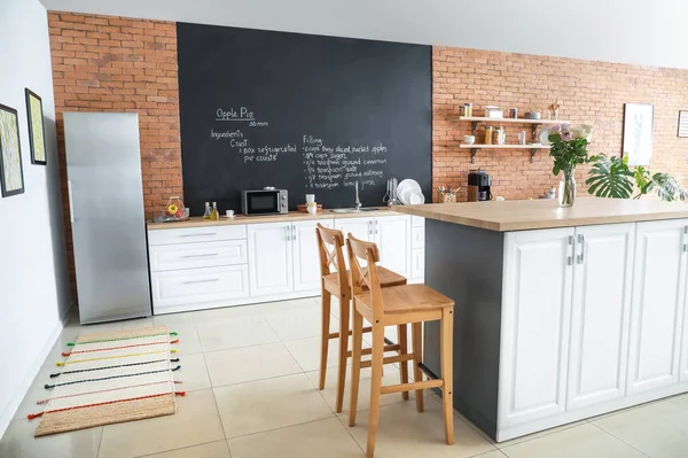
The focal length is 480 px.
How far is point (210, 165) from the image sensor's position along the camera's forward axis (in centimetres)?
504

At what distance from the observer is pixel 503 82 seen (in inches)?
245

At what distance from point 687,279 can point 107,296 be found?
14.3 ft

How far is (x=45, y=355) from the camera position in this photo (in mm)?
3516

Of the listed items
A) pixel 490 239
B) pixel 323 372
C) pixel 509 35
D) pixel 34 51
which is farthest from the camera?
pixel 509 35

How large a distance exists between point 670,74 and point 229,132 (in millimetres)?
6622

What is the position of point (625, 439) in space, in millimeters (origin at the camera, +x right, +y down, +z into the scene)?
(1385, 1032, 2381)

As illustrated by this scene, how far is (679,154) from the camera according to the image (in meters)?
7.50

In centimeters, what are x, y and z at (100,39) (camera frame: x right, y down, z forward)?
(-230, -179, 457)

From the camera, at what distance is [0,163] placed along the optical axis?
2797 millimetres

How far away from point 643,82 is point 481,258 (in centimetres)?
641

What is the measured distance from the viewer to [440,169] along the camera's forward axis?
6.04 meters

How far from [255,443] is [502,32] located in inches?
200

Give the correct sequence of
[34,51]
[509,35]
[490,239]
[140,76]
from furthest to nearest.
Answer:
1. [509,35]
2. [140,76]
3. [34,51]
4. [490,239]

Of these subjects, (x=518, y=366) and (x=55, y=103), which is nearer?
(x=518, y=366)

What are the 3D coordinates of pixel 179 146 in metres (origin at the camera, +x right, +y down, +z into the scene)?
(-1.67, -0.84, 4.91)

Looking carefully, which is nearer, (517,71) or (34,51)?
(34,51)

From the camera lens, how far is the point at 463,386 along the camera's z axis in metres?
2.60

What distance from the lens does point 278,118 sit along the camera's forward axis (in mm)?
5234

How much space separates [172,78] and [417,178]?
9.75 ft

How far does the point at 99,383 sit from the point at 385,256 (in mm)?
3018

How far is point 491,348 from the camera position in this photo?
92.0 inches
